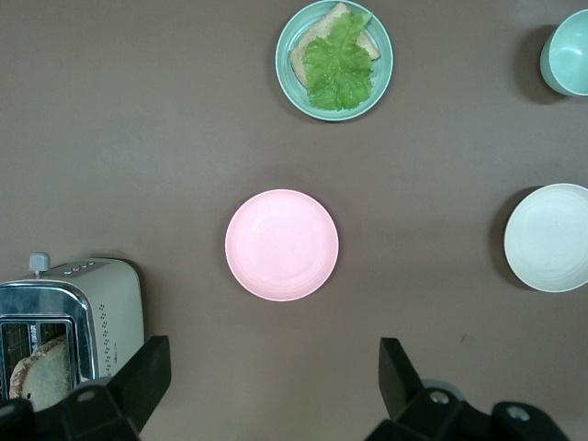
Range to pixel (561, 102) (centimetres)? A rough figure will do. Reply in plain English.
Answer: Pixel (561, 102) has a depth from the camera of 64 centimetres.
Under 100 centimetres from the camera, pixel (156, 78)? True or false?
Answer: True.
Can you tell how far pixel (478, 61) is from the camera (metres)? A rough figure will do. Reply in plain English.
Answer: Seen from the camera, pixel (478, 61) lies at a depth of 0.63 metres.
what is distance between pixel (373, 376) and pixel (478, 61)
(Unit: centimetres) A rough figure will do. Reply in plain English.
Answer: Taking depth into account, pixel (373, 376) and pixel (478, 61) are 61 centimetres apart.
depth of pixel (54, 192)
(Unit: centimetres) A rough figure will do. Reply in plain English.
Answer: The z-distance from the camera to pixel (54, 192) is 64 centimetres.
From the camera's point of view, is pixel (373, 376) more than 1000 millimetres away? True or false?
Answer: False.
